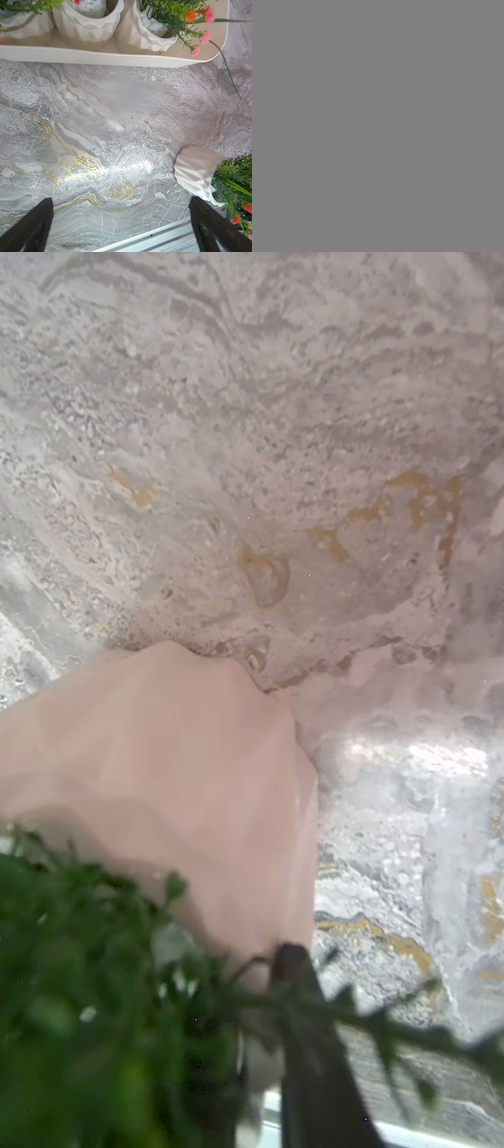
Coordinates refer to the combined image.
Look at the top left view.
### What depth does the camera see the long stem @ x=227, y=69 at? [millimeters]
about 337 mm

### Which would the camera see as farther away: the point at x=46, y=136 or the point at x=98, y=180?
the point at x=98, y=180

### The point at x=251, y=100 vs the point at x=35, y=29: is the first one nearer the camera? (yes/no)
no

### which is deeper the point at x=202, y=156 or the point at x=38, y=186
the point at x=202, y=156

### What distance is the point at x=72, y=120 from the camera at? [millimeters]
about 236 mm

